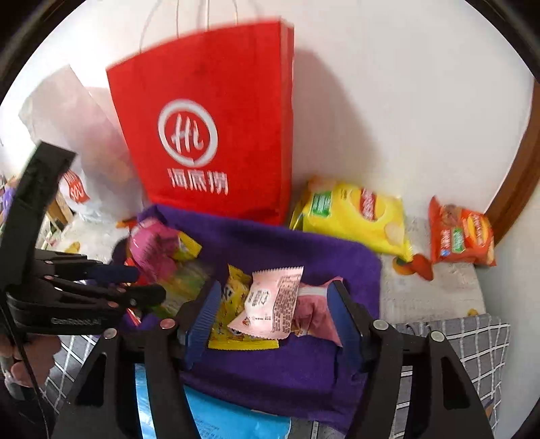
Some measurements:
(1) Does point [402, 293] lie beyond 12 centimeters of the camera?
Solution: Yes
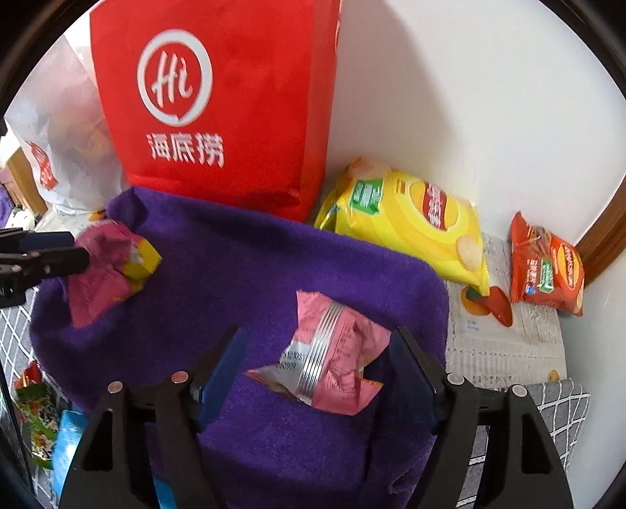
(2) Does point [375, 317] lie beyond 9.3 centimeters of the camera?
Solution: Yes
